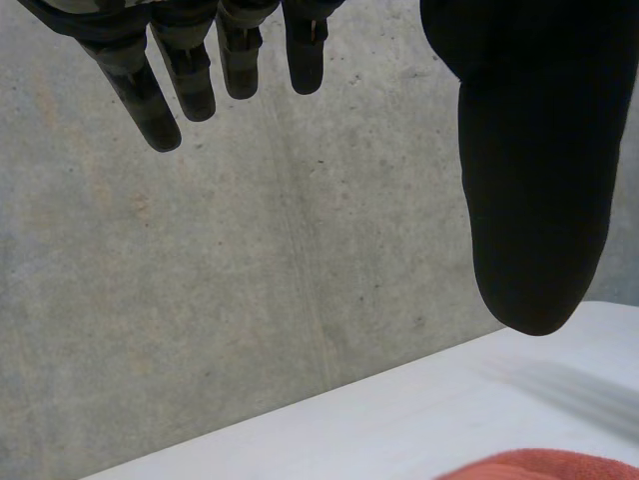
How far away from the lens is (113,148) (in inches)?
25.04

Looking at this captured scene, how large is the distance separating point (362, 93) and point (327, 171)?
170mm

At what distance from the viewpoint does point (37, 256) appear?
607 mm

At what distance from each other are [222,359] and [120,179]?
1.145 ft

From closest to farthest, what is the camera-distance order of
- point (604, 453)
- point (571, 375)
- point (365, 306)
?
point (604, 453) → point (571, 375) → point (365, 306)

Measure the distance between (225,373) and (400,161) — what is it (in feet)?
1.709

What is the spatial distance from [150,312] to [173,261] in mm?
93

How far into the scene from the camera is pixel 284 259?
718mm

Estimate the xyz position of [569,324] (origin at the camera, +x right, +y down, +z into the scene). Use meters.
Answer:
(0.508, 0.166, 0.793)

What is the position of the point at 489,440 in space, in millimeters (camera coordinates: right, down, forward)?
(212, 247, 488)

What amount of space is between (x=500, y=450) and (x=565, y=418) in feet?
0.347

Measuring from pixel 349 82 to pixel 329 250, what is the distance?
32.5 centimetres

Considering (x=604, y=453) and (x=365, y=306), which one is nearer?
(x=604, y=453)

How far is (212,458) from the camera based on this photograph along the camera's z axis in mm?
597

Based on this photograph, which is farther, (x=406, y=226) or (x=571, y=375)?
(x=406, y=226)

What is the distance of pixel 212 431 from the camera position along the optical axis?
68.1 cm

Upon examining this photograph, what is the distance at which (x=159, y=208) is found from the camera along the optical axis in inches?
25.85

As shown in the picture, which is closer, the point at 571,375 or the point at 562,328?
the point at 571,375

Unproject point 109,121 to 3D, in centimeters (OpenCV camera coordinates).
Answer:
(-34.4, -19.8, 63.3)

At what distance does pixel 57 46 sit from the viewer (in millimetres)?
611

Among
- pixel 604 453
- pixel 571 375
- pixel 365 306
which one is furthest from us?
pixel 365 306

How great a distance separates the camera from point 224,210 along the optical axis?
687mm

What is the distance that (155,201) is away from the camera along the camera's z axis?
0.655 metres
